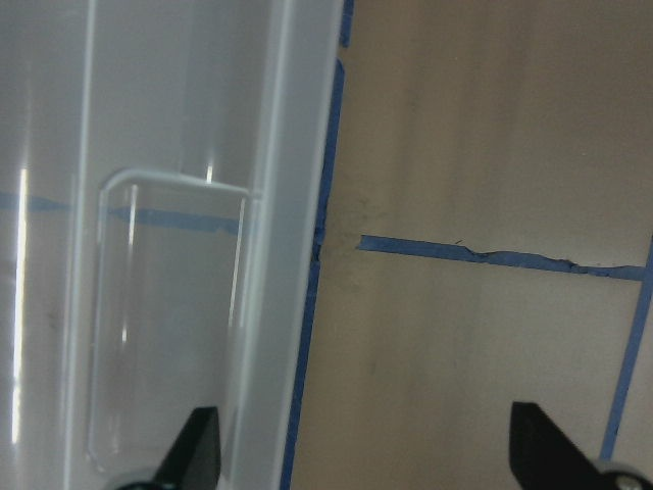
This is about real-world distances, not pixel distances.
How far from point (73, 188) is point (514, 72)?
285mm

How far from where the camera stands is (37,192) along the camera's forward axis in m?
0.288

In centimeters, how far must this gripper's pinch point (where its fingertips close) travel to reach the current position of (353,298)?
15.8

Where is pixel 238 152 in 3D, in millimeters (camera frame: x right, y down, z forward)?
(-59, -56, 294)

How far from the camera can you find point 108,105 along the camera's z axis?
0.283 m

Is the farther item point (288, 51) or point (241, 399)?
point (241, 399)

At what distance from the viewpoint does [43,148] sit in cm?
28.4

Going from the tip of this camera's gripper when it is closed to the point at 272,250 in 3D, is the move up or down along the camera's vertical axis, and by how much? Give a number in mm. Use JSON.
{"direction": "up", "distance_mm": 54}

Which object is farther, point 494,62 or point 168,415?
point 168,415

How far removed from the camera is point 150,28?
27.8 cm

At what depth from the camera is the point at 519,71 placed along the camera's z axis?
30.0 centimetres

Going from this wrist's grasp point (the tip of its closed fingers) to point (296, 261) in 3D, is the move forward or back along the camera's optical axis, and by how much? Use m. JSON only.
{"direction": "forward", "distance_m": 0.149}

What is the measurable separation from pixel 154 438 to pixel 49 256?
13.9cm

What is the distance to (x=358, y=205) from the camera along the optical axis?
1.003ft

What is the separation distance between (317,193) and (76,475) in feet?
0.829

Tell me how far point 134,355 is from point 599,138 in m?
0.339

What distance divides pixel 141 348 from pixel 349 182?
174 millimetres

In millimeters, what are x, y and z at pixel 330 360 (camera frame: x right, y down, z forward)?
(-2, 81, 322)

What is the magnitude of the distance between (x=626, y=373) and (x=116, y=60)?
40.3 centimetres

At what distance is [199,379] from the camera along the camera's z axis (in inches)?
12.44

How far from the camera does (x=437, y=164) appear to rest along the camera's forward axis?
0.306 metres

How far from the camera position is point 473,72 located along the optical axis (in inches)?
11.72

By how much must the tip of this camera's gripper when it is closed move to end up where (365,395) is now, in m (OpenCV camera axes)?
(0.012, 0.047, 0.169)

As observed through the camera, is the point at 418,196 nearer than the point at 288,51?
No

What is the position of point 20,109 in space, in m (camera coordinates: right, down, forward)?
(-0.186, -0.079, 0.279)
